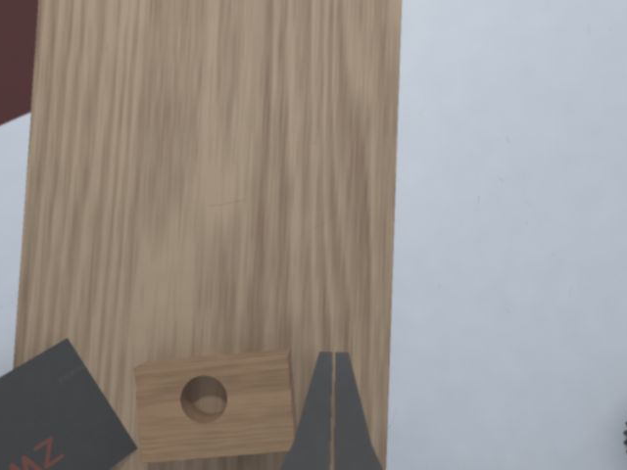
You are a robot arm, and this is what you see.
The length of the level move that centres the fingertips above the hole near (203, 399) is 8.4 cm.
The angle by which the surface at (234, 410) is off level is 0°.
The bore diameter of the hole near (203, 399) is 2.6 cm.
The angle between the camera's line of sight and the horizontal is 86°.
